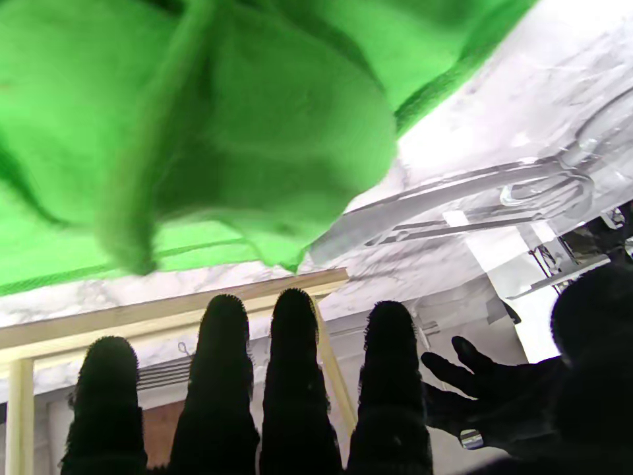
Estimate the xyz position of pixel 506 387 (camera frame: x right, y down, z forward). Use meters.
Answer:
(0.177, 0.141, 0.346)

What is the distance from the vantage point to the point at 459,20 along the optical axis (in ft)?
0.449

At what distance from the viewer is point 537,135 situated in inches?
10.46

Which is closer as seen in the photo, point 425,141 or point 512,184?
point 425,141

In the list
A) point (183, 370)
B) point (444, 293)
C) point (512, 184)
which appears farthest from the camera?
point (444, 293)

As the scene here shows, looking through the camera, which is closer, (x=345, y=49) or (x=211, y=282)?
(x=345, y=49)

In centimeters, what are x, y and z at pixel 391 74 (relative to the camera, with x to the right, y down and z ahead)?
(3.0, -6.6, 15.0)

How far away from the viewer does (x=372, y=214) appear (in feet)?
0.919

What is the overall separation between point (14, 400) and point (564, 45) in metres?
0.394

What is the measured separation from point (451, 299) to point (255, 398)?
24.11 inches

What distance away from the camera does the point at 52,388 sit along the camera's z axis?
41.1cm

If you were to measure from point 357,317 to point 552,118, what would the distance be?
0.603 metres

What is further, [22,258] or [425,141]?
[425,141]

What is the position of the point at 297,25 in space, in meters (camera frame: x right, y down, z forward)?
(-0.006, -0.066, 0.112)

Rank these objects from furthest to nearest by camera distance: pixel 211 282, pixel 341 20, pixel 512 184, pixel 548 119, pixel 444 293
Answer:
pixel 444 293
pixel 512 184
pixel 211 282
pixel 548 119
pixel 341 20

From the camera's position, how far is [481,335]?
0.989m

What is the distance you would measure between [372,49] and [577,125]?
0.730ft

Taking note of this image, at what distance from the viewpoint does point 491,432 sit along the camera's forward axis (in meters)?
0.311

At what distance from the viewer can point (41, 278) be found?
181 mm

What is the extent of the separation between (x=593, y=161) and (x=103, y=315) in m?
0.470

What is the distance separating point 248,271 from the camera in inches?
11.74

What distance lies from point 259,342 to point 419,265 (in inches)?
11.66

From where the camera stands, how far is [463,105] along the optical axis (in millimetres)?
193
